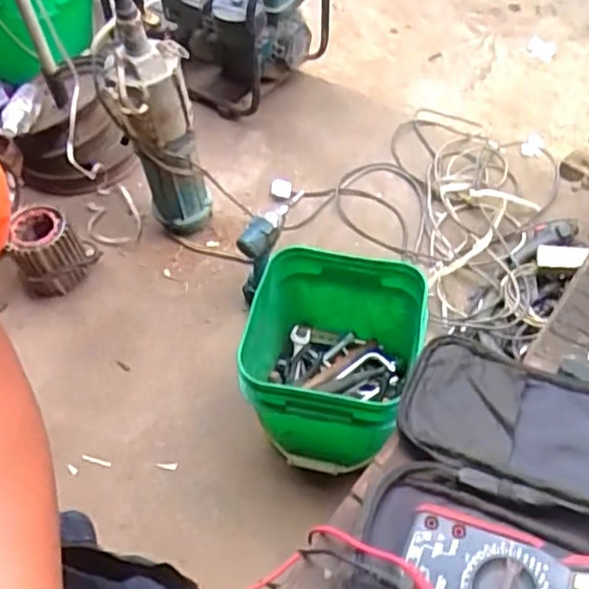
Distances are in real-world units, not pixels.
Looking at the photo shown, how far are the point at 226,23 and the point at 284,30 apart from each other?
8.32 inches

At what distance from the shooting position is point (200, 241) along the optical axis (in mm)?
1450

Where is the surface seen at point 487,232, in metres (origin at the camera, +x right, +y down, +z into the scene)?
(0.402, -0.130, 1.379)

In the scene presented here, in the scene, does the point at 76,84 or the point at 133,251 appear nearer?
the point at 76,84

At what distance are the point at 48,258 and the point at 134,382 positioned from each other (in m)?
0.285

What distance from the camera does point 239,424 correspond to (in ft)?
4.136

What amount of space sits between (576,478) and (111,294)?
1.135 meters

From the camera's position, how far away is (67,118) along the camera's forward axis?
1.353 meters

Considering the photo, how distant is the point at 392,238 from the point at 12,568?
3.973 feet

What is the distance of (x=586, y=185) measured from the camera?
4.460 ft

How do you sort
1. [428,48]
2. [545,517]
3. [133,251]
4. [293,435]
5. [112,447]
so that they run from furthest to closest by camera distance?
[428,48], [133,251], [112,447], [293,435], [545,517]

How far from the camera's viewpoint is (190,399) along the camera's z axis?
51.64 inches

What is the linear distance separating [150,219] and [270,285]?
1.594ft

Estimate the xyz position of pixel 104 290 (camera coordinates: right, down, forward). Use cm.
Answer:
(-39.0, -0.8, 141.9)

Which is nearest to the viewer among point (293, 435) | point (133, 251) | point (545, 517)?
point (545, 517)

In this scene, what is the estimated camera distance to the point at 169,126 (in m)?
1.170

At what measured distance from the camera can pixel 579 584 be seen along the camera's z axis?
15.18 inches

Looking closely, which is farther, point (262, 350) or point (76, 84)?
point (76, 84)

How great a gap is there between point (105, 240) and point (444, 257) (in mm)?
716

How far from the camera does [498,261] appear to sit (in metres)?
1.345

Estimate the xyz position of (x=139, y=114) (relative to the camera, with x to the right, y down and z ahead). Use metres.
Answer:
(-0.250, -0.291, 1.103)

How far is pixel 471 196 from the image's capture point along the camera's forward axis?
1.407 m

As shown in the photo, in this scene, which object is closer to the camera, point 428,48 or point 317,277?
point 317,277
